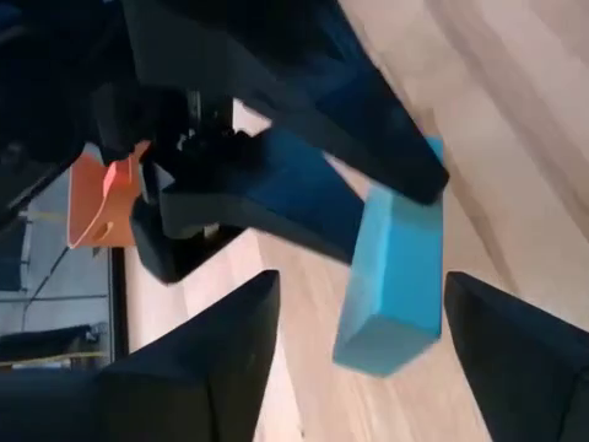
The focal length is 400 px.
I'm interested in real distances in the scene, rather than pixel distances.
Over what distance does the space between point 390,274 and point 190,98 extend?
0.10 metres

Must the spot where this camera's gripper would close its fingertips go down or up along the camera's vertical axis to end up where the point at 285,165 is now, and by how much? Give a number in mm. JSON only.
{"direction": "up", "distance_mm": 40}

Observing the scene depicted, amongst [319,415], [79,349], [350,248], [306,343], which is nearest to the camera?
[350,248]

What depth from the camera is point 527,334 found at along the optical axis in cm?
6.7

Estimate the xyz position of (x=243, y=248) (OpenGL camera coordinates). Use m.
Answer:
(-0.049, -0.028, -0.401)

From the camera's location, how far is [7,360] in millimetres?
2695

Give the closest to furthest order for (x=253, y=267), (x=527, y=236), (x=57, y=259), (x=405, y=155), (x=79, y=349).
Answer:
(x=405, y=155), (x=527, y=236), (x=253, y=267), (x=79, y=349), (x=57, y=259)

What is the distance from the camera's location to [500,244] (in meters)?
0.21

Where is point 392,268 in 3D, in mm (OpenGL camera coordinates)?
(19, -9, -77)

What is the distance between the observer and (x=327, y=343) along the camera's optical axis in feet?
0.98

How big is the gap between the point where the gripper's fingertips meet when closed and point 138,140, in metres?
0.09

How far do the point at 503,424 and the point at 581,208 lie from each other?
15.9 cm

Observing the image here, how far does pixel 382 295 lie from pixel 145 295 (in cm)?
53.1

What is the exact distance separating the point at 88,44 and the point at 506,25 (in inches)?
9.25

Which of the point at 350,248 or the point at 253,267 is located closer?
the point at 350,248

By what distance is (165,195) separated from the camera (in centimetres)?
13.6

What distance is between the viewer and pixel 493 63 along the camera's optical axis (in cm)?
23.7

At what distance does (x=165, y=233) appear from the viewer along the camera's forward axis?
0.15m

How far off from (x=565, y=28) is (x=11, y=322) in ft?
16.63

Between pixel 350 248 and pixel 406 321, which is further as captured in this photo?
pixel 350 248

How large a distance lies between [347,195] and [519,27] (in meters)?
0.19

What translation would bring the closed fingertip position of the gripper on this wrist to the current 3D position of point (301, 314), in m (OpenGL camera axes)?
(-0.013, -0.056, -0.216)

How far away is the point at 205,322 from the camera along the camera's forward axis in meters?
0.08

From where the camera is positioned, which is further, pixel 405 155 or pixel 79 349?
pixel 79 349

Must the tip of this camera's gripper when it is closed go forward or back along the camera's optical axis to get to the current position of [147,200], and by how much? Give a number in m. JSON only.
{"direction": "forward", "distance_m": 0.045}

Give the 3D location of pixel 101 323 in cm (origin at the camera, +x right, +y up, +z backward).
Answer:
(-141.8, -75.8, -304.3)

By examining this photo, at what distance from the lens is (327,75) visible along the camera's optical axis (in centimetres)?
9.3
